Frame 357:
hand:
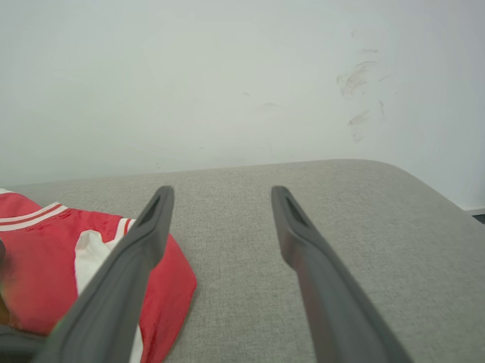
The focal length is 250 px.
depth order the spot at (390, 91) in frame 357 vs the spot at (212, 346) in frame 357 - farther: The spot at (390, 91) in frame 357
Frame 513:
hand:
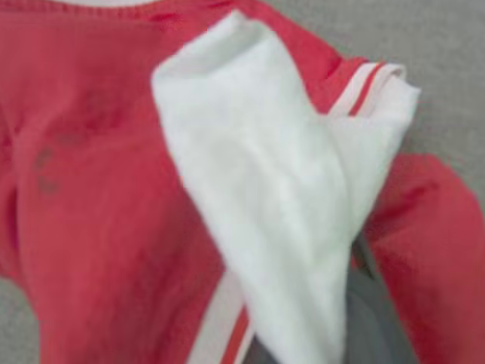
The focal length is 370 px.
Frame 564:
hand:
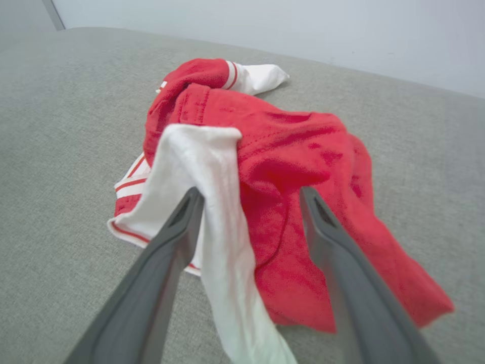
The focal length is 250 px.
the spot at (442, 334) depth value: 14.2 cm
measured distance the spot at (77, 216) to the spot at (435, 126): 36.8 cm
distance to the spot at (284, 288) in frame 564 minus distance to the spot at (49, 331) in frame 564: -3.2 cm
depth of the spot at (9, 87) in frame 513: 13.1 cm
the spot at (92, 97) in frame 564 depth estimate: 31.8 cm
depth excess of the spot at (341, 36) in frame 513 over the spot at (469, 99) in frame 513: 2.9 cm
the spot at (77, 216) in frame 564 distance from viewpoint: 21.0 cm
